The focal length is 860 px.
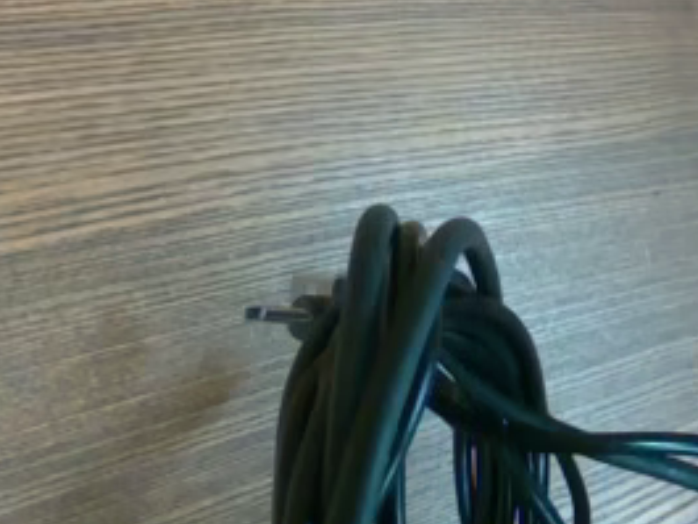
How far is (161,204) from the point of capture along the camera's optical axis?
9.46 inches

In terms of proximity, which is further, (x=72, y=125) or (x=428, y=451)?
(x=428, y=451)

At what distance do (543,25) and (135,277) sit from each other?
0.613ft

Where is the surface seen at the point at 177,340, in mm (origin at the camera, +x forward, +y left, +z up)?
(238, 48, -22)

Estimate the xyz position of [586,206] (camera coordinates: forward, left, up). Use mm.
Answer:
(330, -90, 20)

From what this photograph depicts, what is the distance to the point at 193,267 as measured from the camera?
0.797 ft

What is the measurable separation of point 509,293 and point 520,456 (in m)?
0.16

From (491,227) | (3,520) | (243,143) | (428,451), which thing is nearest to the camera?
(3,520)

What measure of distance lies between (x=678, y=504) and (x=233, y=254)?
21.2cm

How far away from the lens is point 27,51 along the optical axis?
0.742ft

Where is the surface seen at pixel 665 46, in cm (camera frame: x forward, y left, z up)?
(36.5, -13.1, 8.9)

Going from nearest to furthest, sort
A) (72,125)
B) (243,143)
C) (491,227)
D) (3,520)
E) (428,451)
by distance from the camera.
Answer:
(3,520) → (72,125) → (243,143) → (428,451) → (491,227)

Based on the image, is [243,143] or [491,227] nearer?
[243,143]

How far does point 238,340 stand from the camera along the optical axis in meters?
0.25

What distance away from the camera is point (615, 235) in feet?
1.10

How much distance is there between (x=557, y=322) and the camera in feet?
1.03

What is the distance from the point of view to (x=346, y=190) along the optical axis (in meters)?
0.27

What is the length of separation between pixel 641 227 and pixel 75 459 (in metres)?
0.23

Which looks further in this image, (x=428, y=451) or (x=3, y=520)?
(x=428, y=451)

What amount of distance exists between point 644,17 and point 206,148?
8.14 inches

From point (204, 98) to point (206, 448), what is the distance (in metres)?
0.10

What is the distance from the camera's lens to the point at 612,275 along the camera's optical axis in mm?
333

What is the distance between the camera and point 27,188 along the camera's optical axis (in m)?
0.22
